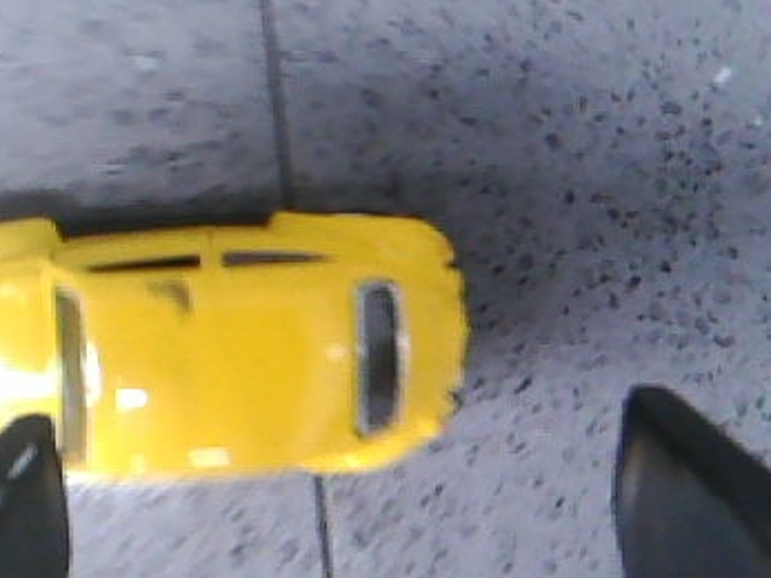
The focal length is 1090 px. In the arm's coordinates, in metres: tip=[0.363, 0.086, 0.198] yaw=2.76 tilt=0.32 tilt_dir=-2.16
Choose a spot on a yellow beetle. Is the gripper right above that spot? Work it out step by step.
Yellow beetle: at (292, 343)
Spot straight below the gripper: (335, 379)
Gap right in the picture ≈ -0.007 m
Gap up in the picture ≈ 0.006 m
Picture right, in the arm's axes = (cos(yaw), sin(yaw)) = (cos(2.76), sin(2.76)) = (-0.928, 0.372)
Picture up, in the arm's axes = (-sin(yaw), cos(yaw)) = (-0.372, -0.928)
Move = gap right · picture right + gap up · picture up = -0.007 · (-0.928, 0.372) + 0.006 · (-0.372, -0.928) = (0.004, -0.008) m
Target = tip + move = (0.363, 0.086) + (0.004, -0.008) = (0.367, 0.078) m
Distance to move = √(0.004² + (-0.008)²) = 0.009 m
Lined up (within 0.02 m)? 0.009 < 0.02, so yes
